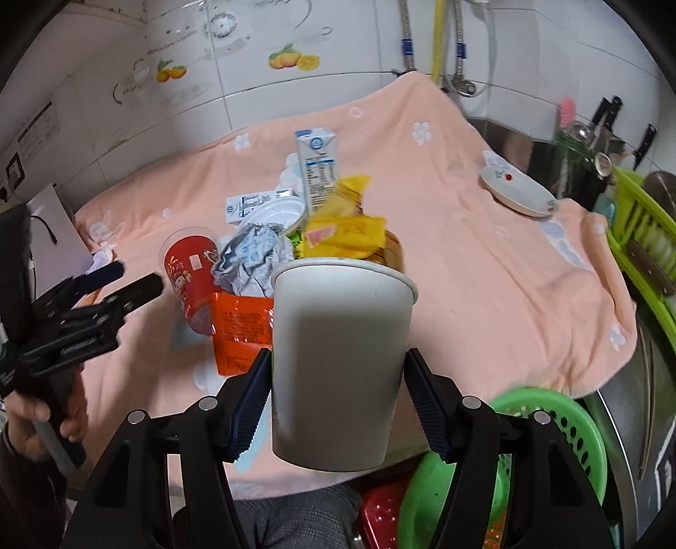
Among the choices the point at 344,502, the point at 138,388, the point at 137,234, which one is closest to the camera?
the point at 138,388

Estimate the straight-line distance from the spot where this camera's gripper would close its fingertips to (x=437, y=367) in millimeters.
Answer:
139

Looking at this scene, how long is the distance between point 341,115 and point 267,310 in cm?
43.6

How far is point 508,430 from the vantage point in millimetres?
61

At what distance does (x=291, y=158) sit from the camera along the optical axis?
0.471 meters

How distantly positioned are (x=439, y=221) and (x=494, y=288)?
0.147 m

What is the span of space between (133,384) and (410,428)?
0.315 m

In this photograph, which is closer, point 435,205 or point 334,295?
point 334,295

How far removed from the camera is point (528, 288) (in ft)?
0.835

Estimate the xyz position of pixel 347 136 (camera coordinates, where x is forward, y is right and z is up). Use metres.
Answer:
(0.460, 0.021, 0.303)

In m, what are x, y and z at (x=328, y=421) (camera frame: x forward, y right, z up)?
(0.086, -0.003, -0.049)

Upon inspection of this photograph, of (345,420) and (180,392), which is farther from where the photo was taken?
(180,392)

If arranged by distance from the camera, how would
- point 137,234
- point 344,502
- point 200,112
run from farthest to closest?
point 137,234
point 200,112
point 344,502

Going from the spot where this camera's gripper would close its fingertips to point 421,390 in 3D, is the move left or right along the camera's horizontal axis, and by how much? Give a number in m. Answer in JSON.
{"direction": "right", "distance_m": 0.031}

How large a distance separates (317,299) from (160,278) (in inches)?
5.58

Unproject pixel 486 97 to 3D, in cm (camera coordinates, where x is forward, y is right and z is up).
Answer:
(47.3, 40.2, 51.3)

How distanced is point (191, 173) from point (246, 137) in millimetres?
133

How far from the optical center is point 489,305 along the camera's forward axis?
25.9cm

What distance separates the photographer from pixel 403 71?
1.325 feet

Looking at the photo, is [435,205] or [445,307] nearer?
[445,307]

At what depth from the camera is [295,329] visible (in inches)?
3.74

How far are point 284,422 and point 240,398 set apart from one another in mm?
25

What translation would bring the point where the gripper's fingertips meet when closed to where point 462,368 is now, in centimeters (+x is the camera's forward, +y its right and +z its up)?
(9.0, 11.8, -4.2)

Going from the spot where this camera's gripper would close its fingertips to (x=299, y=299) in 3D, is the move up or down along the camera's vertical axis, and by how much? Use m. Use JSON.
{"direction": "up", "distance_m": 0.032}

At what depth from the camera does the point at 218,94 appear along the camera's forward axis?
36.2 cm

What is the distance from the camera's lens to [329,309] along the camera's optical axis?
0.091 metres

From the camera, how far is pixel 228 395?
0.078m
